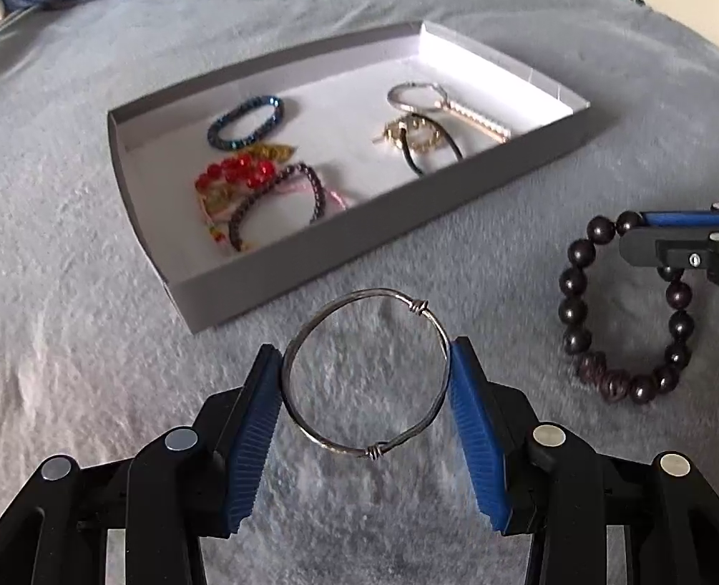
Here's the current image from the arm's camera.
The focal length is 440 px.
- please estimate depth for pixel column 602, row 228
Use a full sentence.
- The z-distance from the camera to pixel column 602, row 228 is 18.1 centimetres.
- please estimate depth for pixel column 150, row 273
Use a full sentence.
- The z-distance from the camera to pixel column 150, row 273 is 21.3 centimetres.
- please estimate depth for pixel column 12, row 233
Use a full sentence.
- The z-distance from the camera to pixel column 12, row 233 is 22.8 centimetres.
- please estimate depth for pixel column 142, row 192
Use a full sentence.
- The z-distance from the camera to pixel column 142, row 192 is 24.8 centimetres.
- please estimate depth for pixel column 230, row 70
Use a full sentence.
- The z-distance from the camera to pixel column 230, row 70 is 29.0 centimetres.
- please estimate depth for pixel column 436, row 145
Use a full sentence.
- The z-distance from the camera to pixel column 436, row 145 is 27.3 centimetres.
